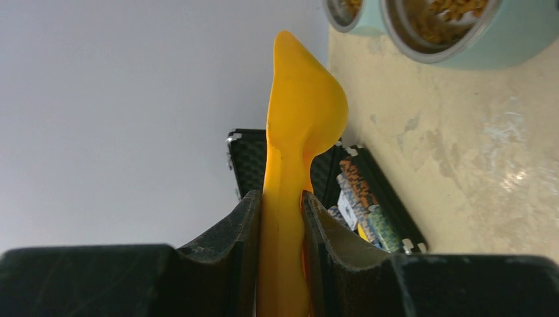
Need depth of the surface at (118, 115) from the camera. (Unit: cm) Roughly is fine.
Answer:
56
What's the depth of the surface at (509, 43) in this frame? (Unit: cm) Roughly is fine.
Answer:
20
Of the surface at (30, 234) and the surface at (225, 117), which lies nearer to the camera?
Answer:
surface at (225, 117)
